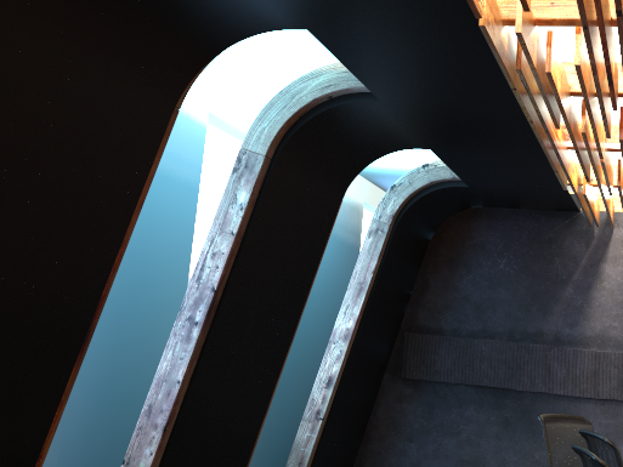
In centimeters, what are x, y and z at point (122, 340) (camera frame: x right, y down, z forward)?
(-129, 71, 749)

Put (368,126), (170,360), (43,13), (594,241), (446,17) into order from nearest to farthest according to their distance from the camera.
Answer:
(43,13) < (446,17) < (170,360) < (368,126) < (594,241)

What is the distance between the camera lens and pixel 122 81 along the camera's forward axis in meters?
4.68

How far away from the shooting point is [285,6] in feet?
15.5

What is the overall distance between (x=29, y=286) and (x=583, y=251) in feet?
23.8

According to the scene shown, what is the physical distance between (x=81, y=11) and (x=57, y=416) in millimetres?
2068

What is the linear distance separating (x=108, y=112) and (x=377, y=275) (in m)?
5.35

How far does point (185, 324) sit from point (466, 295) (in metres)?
5.06

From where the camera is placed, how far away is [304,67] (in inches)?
312

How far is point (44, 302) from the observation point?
4.75m

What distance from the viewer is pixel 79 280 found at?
4.95 meters

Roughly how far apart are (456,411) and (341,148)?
4.43 metres

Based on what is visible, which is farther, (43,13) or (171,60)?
(171,60)

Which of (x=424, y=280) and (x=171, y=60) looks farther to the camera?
(x=424, y=280)

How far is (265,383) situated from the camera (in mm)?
7822

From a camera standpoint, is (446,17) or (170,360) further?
(170,360)

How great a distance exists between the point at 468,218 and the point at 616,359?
1968 mm

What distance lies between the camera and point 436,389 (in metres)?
11.0

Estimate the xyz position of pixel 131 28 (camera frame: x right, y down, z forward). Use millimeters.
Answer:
(-773, -875, 4503)

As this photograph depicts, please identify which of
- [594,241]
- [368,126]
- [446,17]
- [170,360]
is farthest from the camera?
[594,241]

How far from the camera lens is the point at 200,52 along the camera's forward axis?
505cm

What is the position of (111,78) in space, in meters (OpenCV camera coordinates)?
(-0.87, -0.67, 4.59)

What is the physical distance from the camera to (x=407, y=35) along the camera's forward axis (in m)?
4.98
